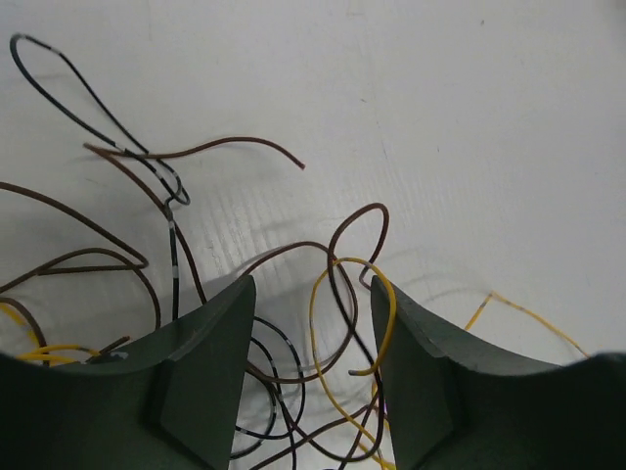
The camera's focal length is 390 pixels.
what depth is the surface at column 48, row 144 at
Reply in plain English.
It's 13.5 cm away.

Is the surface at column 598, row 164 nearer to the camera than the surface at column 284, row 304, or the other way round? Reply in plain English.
The surface at column 284, row 304 is closer.

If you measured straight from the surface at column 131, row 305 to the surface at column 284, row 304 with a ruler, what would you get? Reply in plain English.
It comes to 5.9 cm.

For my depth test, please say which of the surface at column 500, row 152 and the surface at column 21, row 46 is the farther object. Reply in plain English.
The more distant is the surface at column 500, row 152.

